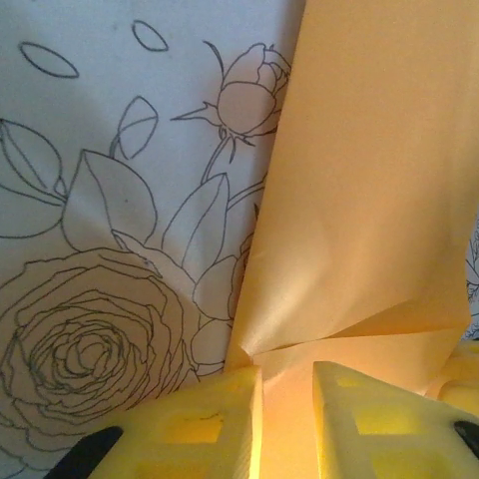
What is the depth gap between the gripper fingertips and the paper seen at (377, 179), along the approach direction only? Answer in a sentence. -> The gripper's remaining advance to be level with the paper seen at (377, 179) is 3.1 cm.
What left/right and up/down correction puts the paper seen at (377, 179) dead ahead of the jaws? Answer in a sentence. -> The alignment correction needed for the paper seen at (377, 179) in the gripper's frame is 2.4 cm right and 4.1 cm up.
